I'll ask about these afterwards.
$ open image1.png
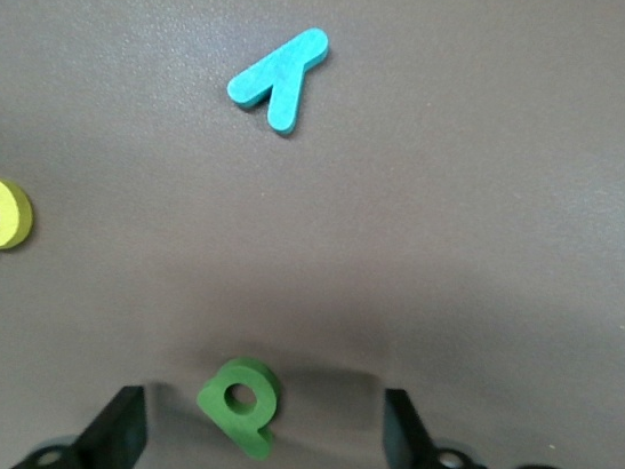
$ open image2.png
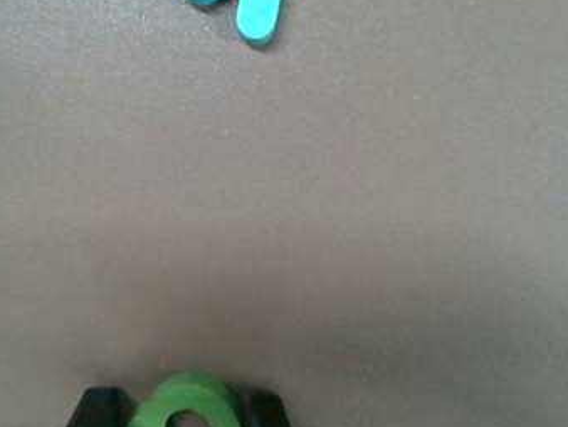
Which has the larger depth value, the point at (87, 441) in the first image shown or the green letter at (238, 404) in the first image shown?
My answer is the green letter at (238, 404) in the first image shown.
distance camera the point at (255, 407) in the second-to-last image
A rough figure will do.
Approximately 15 centimetres.
